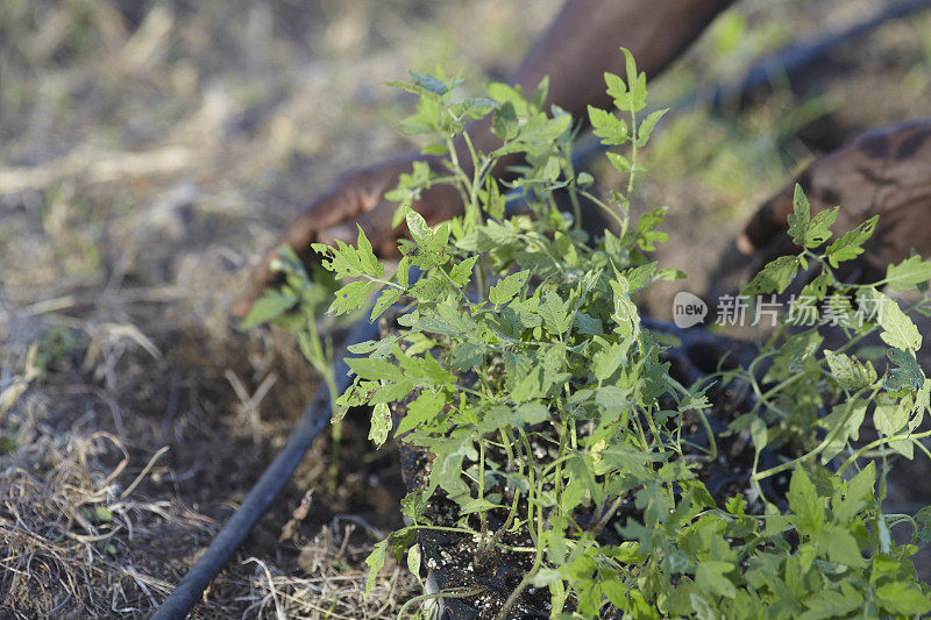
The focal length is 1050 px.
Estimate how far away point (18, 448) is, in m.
0.789
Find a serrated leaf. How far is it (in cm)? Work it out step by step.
Pixel: (843, 426)
Endpoints: (822, 462), (859, 398)
Span in pixels = √((859 - 822)² + (462 - 398)²) = 74 px
Physical span ≈ 4.3 cm
Depth = focal length · physical span / span in pixels = 1050 · 4.3 / 74 = 61.0 cm
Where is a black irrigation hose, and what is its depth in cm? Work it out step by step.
Pixel: (262, 491)
Endpoints: (171, 619), (376, 326)
Span in pixels = √((376 - 171)² + (619 - 326)²) = 358 px
Physical span ≈ 25.4 cm
Depth = focal length · physical span / span in pixels = 1050 · 25.4 / 358 = 74.5 cm
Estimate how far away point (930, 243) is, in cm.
80.1
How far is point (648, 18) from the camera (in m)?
0.906
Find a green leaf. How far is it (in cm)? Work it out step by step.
Pixel: (804, 503)
Endpoints: (796, 467), (812, 533)
Span in pixels = √((812 - 796)² + (533 - 467)²) = 68 px
Physical span ≈ 3.5 cm
Depth = focal length · physical span / span in pixels = 1050 · 3.5 / 68 = 54.0 cm
